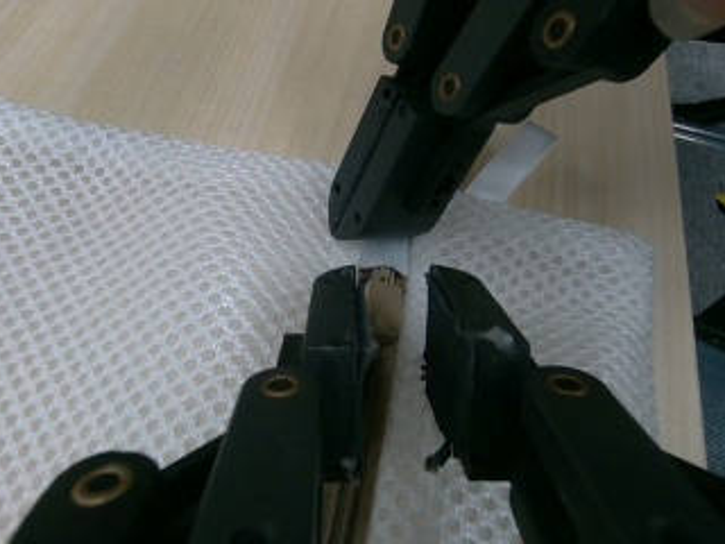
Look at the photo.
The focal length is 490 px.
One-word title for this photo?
Robotics
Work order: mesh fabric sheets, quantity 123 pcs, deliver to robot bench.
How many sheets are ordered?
The work order lists 123 pcs.
What's the z-distance of pixel x=372, y=502 from the camera in mm? Answer in JSON.
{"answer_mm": 102}
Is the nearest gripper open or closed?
The nearest gripper is open.
What depth does the camera see pixel x=1, y=393 at in mm? Answer in JSON.
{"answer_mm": 110}
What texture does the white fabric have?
Mesh with small holes
How far apart are the white tape strip at pixel x=517, y=159 and pixel x=372, y=502 in real space, point to point in mm? Answer in JSON.
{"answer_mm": 98}
The white tape strip at pixel x=517, y=159 is further than pixel x=574, y=28 by how much in mm? Answer in JSON.
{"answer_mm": 69}
